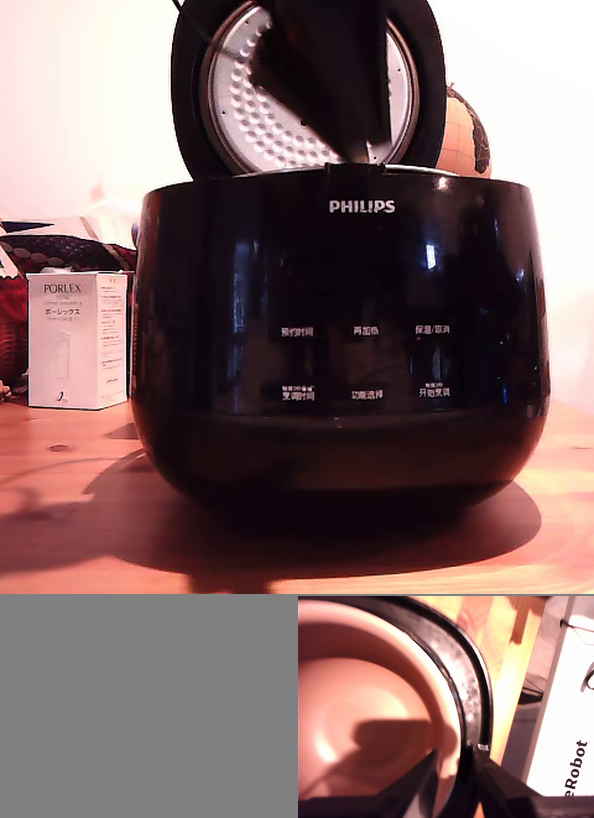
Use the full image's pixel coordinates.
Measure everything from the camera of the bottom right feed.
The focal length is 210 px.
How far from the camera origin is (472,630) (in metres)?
0.309

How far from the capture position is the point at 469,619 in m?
0.310

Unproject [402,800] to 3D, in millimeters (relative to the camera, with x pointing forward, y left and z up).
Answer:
(71, 15, -32)

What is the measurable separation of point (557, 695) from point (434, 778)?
29.0cm

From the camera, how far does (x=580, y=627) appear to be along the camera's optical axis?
1.128ft

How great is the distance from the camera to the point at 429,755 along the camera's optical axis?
119mm

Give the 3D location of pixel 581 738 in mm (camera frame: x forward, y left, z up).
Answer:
(341, -216, -52)

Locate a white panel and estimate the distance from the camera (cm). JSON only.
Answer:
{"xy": [571, 712], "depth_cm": 33.7}

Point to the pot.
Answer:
(367,725)

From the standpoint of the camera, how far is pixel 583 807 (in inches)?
2.06

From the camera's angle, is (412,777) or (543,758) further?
(543,758)

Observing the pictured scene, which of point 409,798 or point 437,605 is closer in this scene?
point 409,798

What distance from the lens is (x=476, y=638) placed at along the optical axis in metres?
0.310

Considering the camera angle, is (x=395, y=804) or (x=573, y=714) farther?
(x=573, y=714)

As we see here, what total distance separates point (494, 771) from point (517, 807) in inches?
1.34

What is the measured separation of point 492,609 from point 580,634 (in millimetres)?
154

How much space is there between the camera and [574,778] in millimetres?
336

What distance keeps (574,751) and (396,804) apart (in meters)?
0.352

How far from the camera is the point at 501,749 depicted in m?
0.319
